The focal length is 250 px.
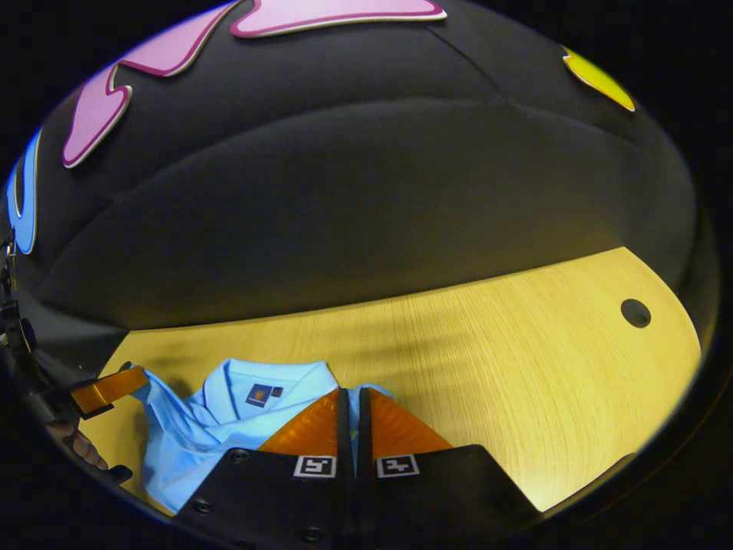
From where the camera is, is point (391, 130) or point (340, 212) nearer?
point (391, 130)

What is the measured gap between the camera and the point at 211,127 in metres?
0.112

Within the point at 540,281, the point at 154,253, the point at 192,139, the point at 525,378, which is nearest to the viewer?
the point at 192,139

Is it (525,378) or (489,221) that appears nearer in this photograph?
(525,378)

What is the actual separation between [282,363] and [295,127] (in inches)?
10.17

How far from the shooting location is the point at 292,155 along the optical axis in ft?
0.467

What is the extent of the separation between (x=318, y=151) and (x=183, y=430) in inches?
12.90

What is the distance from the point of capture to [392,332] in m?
0.249

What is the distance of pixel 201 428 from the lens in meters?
0.164

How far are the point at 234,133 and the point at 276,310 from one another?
0.776 ft

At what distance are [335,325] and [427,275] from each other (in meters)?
0.124

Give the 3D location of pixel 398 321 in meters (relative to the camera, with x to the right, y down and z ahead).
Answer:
(0.035, 0.057, 0.261)

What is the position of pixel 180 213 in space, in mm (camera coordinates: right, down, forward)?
(-156, -61, 157)

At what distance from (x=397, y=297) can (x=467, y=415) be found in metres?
0.175

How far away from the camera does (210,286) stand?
0.776ft

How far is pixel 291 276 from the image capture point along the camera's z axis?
0.236 m

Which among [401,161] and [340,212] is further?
[340,212]

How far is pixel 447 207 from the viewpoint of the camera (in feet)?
0.614

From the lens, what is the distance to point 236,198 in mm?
160

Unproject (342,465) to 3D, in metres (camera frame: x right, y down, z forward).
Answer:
(-0.007, 0.073, 0.059)

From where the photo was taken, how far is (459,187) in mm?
173

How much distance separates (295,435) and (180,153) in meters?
0.212

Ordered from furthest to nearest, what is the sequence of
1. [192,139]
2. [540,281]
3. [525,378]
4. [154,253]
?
[540,281] > [154,253] > [525,378] > [192,139]
